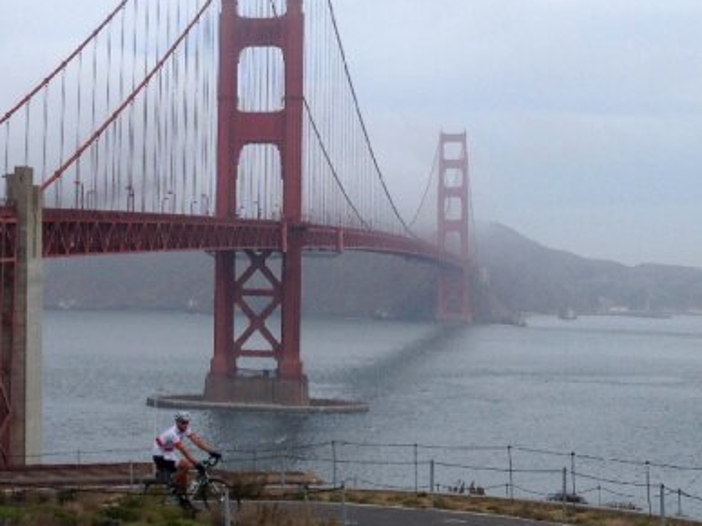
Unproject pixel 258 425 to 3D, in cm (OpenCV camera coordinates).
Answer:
(-511, 876, 7366)

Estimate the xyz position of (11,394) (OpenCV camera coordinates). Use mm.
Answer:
(-11812, 4606, 46202)

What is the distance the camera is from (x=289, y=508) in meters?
20.9

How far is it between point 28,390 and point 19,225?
5.74 meters

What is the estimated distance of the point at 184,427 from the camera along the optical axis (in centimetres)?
1930

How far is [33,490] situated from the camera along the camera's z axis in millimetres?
23931

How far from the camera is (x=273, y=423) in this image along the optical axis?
245 ft

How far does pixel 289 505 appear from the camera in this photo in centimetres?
2207

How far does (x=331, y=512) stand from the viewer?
22224mm

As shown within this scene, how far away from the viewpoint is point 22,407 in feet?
152

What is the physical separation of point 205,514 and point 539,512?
6749 mm

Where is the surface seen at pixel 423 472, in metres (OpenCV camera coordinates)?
(2.57, 7.67, 51.08)

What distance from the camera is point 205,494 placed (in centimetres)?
1971

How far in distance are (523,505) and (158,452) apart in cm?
740

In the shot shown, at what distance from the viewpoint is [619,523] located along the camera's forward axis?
22.5 meters
